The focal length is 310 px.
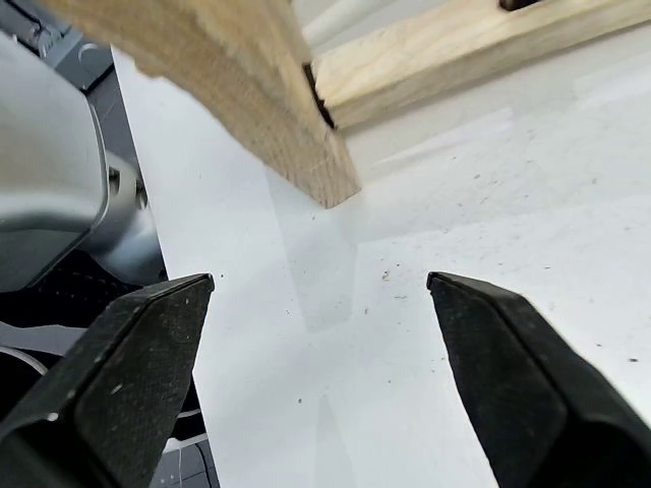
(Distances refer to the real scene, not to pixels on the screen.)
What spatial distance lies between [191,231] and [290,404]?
0.136 m

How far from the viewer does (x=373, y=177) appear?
0.171 m

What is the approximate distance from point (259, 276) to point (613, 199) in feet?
0.559

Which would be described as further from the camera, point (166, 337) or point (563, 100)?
point (563, 100)

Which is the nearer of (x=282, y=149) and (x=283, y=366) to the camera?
(x=282, y=149)

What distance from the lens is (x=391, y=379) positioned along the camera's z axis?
5.61 inches

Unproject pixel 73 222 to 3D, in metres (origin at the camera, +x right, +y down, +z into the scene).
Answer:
(-0.151, -0.025, 0.188)

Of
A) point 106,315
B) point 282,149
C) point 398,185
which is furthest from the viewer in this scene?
point 398,185

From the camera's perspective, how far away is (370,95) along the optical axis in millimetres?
148

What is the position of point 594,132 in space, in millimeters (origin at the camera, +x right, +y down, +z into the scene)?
(117, -56, 132)

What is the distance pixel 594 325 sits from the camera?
11.9 cm

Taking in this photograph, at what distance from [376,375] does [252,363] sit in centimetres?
7.0

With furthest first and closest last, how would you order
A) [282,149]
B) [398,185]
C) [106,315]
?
1. [398,185]
2. [282,149]
3. [106,315]

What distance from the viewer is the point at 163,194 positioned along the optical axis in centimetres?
24.4

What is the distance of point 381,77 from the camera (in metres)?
0.145

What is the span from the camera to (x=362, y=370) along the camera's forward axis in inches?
5.85

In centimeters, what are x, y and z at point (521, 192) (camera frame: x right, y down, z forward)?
(8.9, -3.2, 13.8)

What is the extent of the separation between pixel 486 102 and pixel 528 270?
87 mm

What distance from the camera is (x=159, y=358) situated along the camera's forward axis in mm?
70

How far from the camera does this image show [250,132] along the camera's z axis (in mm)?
116

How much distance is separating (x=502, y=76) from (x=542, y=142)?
0.040 metres

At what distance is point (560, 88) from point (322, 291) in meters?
0.145

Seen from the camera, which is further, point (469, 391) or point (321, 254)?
point (321, 254)
